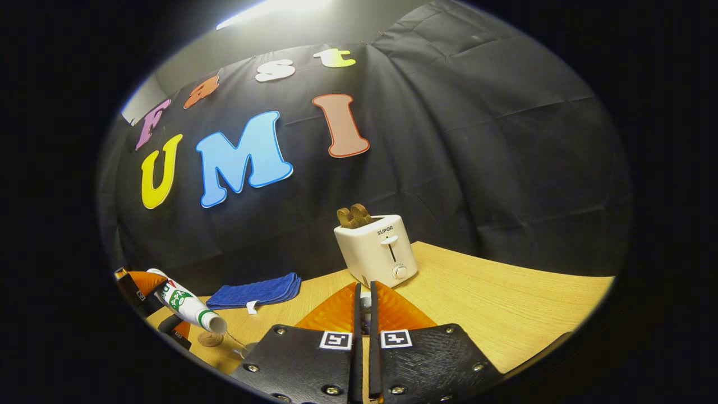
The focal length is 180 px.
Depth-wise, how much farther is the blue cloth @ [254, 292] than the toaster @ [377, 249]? 11.1 centimetres.
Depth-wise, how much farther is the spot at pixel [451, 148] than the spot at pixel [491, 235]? 7.8 centimetres.
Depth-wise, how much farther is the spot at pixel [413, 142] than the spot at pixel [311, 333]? 54.3 centimetres.
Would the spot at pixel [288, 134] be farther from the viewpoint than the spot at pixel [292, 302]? Yes.
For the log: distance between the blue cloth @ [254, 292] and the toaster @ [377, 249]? 42.5 centimetres.
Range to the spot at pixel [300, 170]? 55.7 centimetres.
